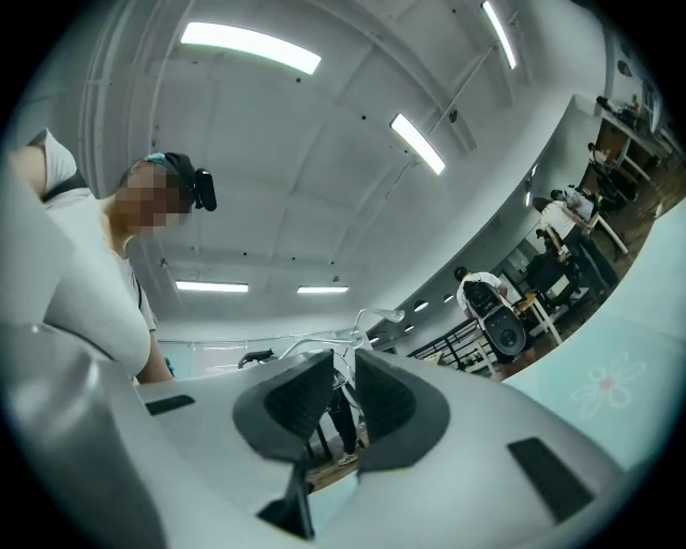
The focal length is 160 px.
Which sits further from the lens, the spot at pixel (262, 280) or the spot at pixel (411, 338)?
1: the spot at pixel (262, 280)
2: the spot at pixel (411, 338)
2

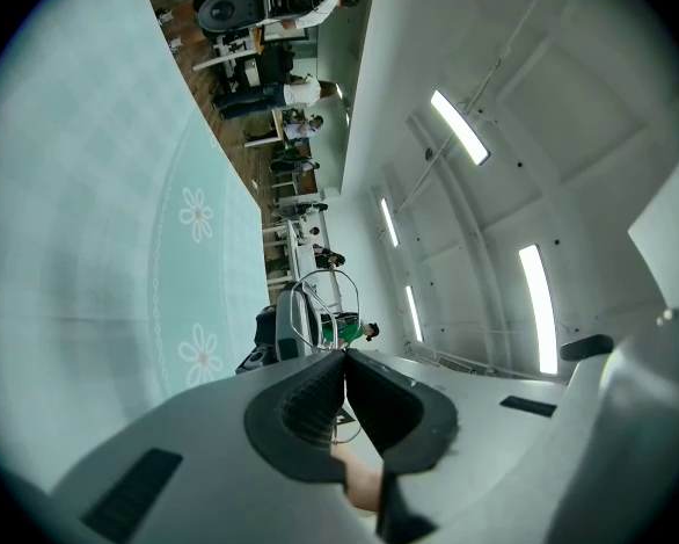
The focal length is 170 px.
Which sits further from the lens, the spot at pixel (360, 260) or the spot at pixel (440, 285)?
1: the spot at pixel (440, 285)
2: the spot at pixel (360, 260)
2

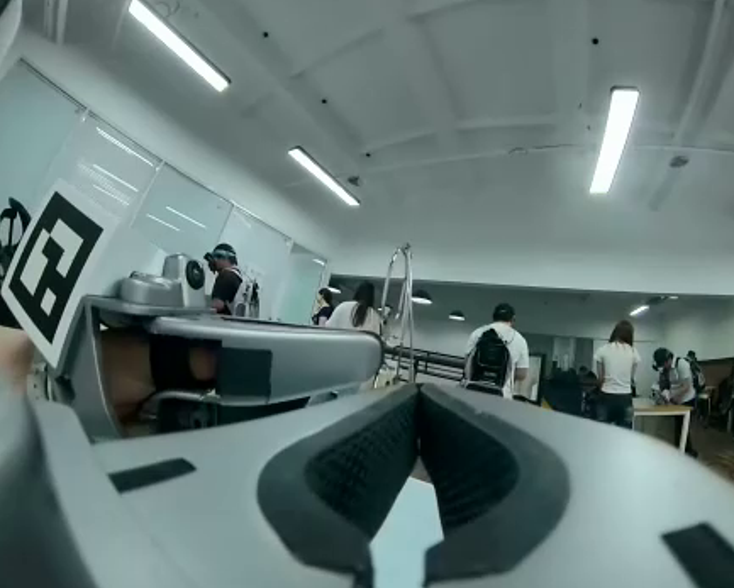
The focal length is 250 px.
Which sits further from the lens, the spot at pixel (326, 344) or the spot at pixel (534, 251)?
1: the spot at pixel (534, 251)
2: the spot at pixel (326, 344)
1

